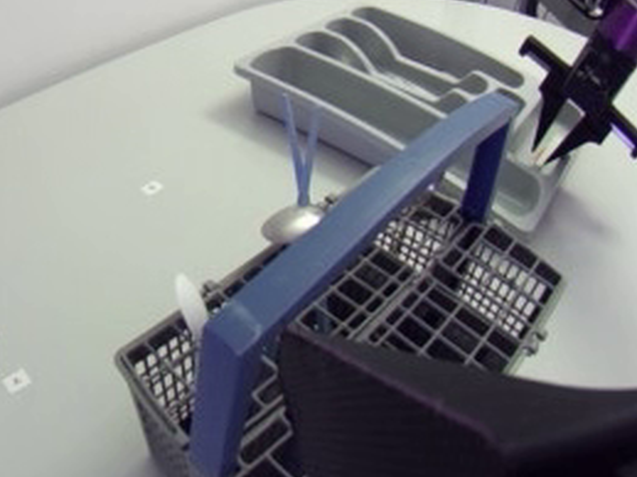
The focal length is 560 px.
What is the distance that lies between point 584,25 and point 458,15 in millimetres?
459

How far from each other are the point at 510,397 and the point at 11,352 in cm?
39.6

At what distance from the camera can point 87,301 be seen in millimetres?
411

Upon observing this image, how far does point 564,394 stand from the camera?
0.064 meters

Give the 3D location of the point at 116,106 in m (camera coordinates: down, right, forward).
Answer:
(-0.156, -0.234, 0.613)

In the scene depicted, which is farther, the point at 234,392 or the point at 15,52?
the point at 15,52

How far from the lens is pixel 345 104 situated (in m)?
0.625

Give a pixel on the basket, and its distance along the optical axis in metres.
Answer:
(382, 320), 0.276 metres

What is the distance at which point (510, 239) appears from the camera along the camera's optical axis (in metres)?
0.329

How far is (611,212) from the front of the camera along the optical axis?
1.829 ft

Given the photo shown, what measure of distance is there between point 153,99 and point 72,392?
0.393m

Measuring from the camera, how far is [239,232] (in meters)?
0.485

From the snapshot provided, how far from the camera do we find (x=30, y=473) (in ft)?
0.995

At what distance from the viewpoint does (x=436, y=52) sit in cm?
72.3

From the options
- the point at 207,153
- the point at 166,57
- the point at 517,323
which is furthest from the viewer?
the point at 166,57

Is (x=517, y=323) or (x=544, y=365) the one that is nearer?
(x=517, y=323)

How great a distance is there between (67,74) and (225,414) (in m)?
0.646

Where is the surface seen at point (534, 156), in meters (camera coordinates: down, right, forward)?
(-0.087, 0.254, 0.606)
